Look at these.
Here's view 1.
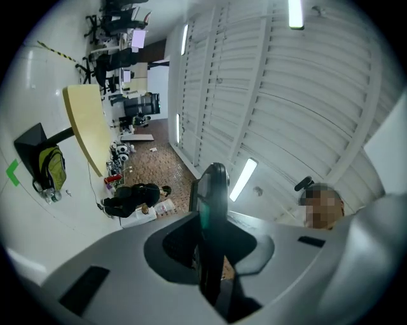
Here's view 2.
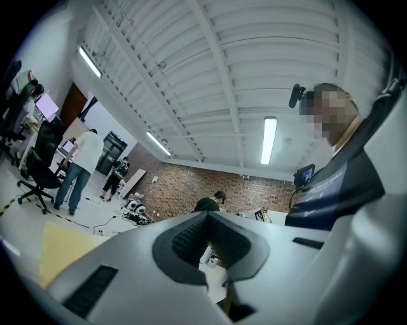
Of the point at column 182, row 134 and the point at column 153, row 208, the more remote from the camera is the point at column 153, row 208.
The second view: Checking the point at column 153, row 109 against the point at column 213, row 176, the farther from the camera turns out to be the point at column 213, row 176.
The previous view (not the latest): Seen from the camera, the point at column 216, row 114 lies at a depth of 2.23 m.
